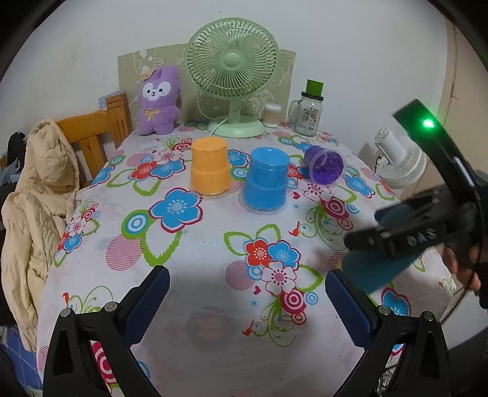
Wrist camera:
Hey, how wide's the orange cup at column 210, row 169, in cm? Answer in JSON.
Answer: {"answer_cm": 5.9}
Please identify which of the white fan at column 399, row 158 and the blue cup at column 266, row 182 is nearest the camera. Answer in JSON.
Answer: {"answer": "blue cup"}
Which is farther out, the purple plush toy at column 158, row 100 or the small container at column 271, row 115? Answer in JSON.
Answer: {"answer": "small container"}
How much distance lies between the purple plush toy at column 158, row 100 and the flowered tablecloth at column 183, row 244, point to point, in cm? Answer in JSON.
Answer: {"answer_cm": 44.0}
which of the purple cup at column 325, row 165 and the orange cup at column 210, row 169 does the camera see from farther away
Answer in JSON.
Answer: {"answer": "purple cup"}
